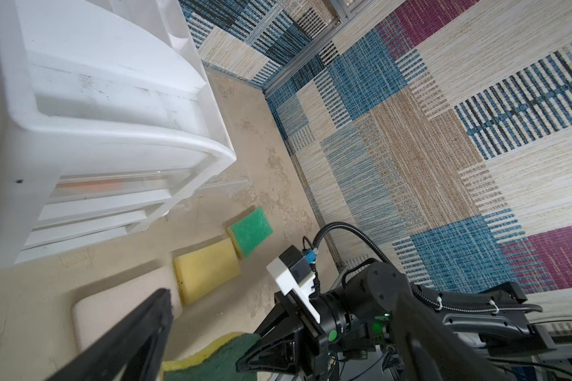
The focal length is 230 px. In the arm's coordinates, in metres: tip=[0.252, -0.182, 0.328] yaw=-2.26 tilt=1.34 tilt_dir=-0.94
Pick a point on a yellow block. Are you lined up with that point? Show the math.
Yellow block: at (204, 270)
Going straight down, the gripper lands at: (77, 365)
Error right in the picture ≈ 0.115 m
Error up in the picture ≈ 0.129 m
Picture right, in the arm's axes = (cos(yaw), sin(yaw)) = (cos(-2.26), sin(-2.26)) = (-0.636, -0.772)
Picture up, in the arm's axes = (-sin(yaw), cos(yaw)) = (0.772, -0.636)
Move = error right × picture right + error up × picture up = 0.115 × (-0.636, -0.772) + 0.129 × (0.772, -0.636) = (0.026, -0.171) m
New position = tip + move = (0.252, -0.182) + (0.026, -0.171) = (0.278, -0.353) m
Length of the move = √(0.026² + (-0.171)²) = 0.173 m
Lined up (within 0.02 m)? 0.173 ≥ 0.02, so no
